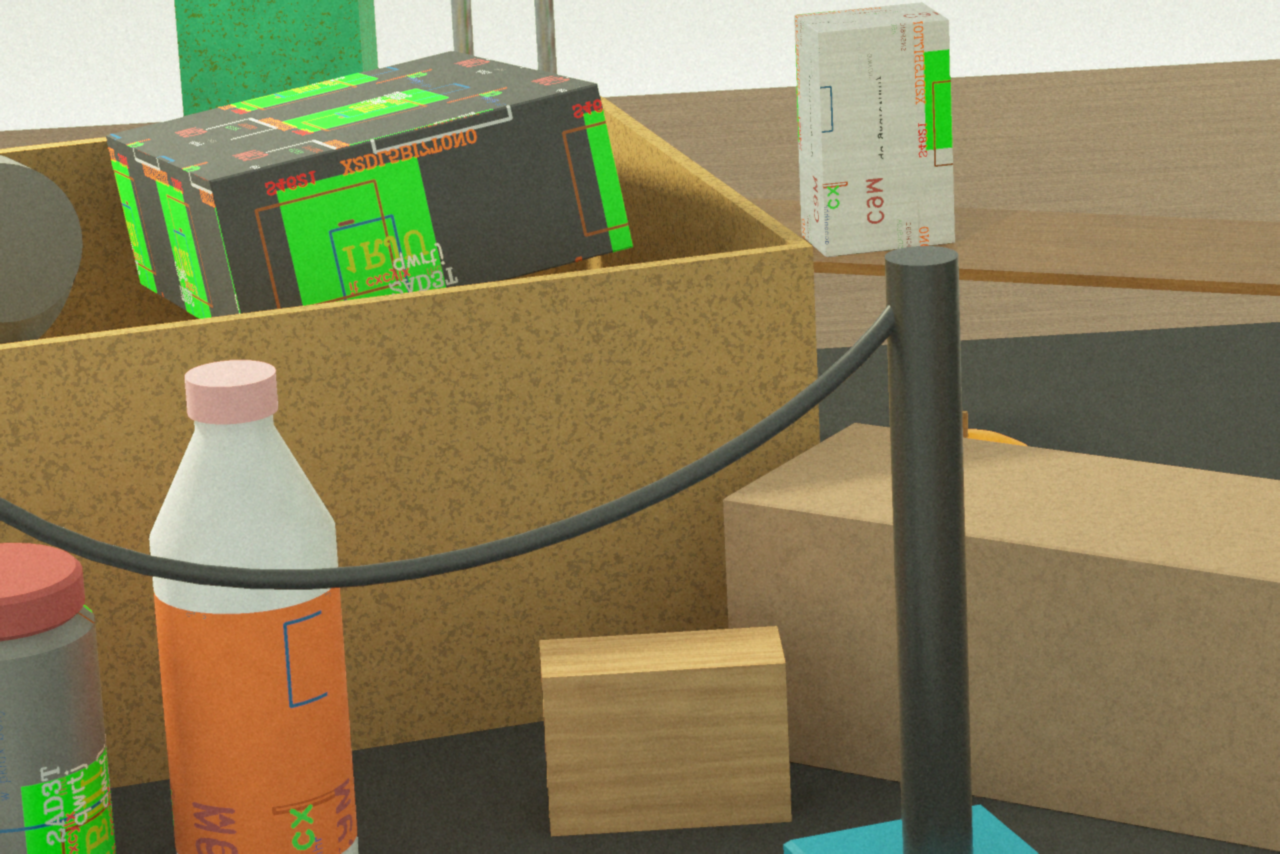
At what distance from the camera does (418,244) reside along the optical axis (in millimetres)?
1603

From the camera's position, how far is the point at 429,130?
62.93 inches

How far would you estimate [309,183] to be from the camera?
158.8 centimetres

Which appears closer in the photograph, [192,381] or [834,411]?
[192,381]

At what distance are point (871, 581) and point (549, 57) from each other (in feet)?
5.26

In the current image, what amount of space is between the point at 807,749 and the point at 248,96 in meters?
2.31

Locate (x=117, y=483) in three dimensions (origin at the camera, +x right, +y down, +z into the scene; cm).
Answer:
(-18.6, 2.0, 154.1)

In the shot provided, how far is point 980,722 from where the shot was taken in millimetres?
1516

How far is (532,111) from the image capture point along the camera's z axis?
5.278ft

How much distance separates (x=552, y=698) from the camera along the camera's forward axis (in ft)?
4.91

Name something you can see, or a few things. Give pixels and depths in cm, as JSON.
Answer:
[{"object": "block", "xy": [666, 730], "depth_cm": 150.1}]

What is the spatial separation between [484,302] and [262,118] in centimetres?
20.9

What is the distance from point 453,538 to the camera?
1.58m

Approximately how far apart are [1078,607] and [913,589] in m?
0.11

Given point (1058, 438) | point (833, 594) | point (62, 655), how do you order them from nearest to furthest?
point (62, 655), point (833, 594), point (1058, 438)

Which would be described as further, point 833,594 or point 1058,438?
point 1058,438

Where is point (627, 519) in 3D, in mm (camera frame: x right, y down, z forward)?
(-5, 34, 1604)

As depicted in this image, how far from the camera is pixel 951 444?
137.7 centimetres
